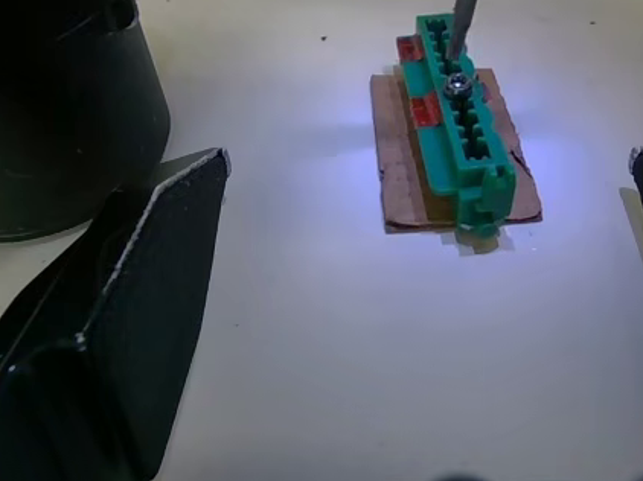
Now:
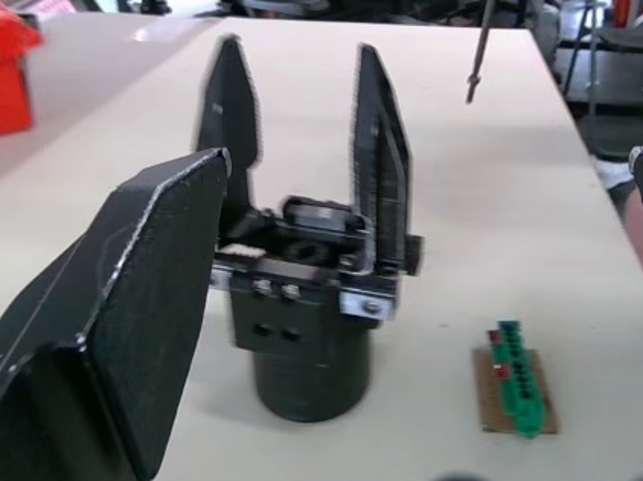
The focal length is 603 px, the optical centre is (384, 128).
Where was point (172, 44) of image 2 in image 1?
out of view
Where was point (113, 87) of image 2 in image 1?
out of view
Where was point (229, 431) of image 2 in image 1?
out of view
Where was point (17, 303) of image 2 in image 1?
on the gripper
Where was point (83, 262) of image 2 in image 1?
on the gripper
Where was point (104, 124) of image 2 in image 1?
out of view
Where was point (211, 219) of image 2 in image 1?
on the gripper
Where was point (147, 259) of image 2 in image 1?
on the gripper
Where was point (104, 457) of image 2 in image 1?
on the gripper
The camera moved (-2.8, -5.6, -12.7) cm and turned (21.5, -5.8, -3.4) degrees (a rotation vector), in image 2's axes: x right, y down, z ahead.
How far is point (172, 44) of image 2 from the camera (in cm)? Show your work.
In image 1: out of view, so can't triangulate
Depth: about 67.8 cm
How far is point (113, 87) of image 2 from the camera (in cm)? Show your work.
In image 1: out of view, so can't triangulate
Depth: about 54.9 cm
